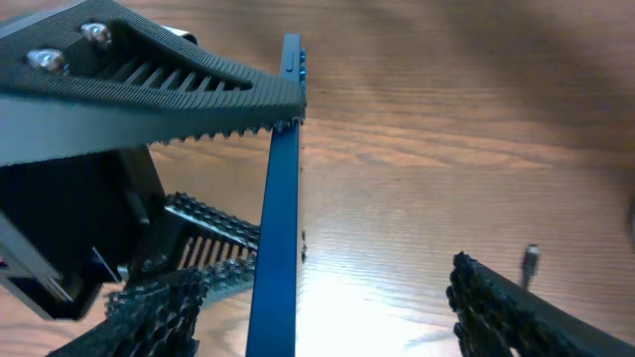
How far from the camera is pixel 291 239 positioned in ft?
0.21

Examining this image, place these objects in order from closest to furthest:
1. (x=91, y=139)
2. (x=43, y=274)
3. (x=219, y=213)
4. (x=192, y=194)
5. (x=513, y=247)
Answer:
(x=91, y=139) → (x=43, y=274) → (x=219, y=213) → (x=513, y=247) → (x=192, y=194)

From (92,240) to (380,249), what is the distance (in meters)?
0.30

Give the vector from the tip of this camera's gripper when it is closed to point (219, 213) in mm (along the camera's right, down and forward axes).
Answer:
(-48, -16, 69)

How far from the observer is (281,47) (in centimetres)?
41.0

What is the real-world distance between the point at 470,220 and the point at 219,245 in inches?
11.56

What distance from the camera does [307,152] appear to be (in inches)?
15.48

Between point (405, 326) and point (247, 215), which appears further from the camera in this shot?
point (247, 215)

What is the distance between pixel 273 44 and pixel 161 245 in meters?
0.33

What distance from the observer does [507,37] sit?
36.0 centimetres

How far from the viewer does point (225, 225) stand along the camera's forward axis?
158mm

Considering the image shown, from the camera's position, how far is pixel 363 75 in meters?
0.39

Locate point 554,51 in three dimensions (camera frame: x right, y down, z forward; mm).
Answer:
(263, -139, 350)

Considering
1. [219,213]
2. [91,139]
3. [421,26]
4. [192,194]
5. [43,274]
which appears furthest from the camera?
[192,194]

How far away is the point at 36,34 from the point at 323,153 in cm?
32.0

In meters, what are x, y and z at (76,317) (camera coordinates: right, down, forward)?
(-0.098, 0.058, 0.131)

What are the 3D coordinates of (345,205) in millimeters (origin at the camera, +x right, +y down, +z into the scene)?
(37, 33, 380)

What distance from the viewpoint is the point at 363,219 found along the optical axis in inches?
14.76

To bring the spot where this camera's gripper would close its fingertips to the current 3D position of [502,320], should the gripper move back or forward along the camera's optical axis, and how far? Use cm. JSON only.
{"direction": "back", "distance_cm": 2.9}

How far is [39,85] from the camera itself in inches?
2.69

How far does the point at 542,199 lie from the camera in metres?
0.34

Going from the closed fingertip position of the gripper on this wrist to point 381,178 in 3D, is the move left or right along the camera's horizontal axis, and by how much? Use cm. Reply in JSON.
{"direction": "right", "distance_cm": 7.8}

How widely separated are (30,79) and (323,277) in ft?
1.14

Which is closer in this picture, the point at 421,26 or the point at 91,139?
the point at 91,139

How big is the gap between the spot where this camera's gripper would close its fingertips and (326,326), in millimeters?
312

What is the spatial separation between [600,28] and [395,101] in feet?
0.75
